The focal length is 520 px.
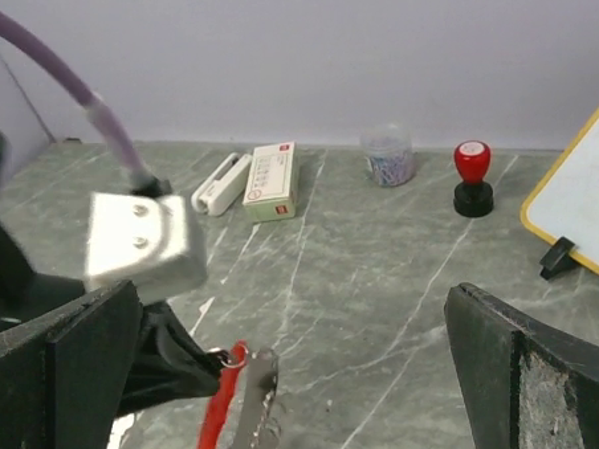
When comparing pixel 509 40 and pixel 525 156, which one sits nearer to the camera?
pixel 509 40

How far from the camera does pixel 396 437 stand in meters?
0.388

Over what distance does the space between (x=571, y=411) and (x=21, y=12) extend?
0.913 metres

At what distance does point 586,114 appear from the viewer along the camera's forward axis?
578 millimetres

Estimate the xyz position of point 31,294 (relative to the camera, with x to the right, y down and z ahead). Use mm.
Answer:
(-131, 34, 256)

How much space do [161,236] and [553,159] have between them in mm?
508

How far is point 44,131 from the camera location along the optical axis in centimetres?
95.6

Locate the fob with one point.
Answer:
(216, 424)

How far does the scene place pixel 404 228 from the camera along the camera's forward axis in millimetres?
558

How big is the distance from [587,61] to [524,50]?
6.5 centimetres

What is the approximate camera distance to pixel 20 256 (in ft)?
0.828

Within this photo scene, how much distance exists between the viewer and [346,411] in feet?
1.360

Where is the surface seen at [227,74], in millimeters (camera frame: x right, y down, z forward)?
(-100, -208, 728)

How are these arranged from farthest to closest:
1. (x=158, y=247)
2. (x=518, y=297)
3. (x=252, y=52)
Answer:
(x=252, y=52) > (x=518, y=297) > (x=158, y=247)

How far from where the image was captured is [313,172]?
67.8cm

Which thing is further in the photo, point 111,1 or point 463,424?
point 111,1

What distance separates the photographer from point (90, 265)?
0.218 m

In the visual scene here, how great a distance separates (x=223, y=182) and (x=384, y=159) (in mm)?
204
